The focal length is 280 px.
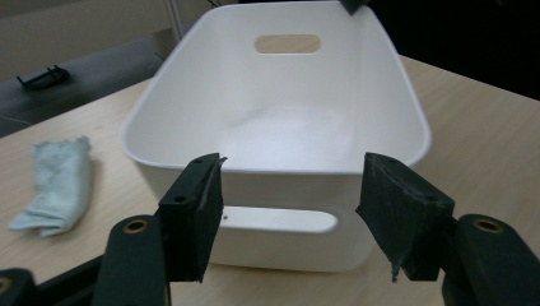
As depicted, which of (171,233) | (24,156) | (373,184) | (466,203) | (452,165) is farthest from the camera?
(24,156)

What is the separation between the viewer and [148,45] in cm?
218.8

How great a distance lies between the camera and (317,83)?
0.381 metres

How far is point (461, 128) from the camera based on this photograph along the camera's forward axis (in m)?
0.370

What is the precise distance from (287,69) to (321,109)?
7.4cm

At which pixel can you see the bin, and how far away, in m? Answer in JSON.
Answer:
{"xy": [287, 82], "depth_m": 0.387}

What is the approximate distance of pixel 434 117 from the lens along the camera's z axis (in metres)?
0.387

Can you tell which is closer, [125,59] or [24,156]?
[24,156]

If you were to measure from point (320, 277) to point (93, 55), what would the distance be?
250.9 cm

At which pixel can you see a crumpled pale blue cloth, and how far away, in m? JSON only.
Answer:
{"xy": [57, 185], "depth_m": 0.314}

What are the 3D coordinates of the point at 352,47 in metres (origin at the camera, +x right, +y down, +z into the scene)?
(0.102, -0.131, 0.342)

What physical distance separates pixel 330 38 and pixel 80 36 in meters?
1.498

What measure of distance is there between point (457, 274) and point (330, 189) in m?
0.094

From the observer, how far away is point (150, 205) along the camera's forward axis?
0.310m

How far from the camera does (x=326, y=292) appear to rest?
0.772ft

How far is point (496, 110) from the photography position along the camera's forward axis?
39.0 centimetres

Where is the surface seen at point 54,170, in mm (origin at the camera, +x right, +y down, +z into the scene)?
(-255, 20, 323)

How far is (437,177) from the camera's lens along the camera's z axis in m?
0.314

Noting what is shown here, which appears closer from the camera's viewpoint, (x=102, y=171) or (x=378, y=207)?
(x=378, y=207)
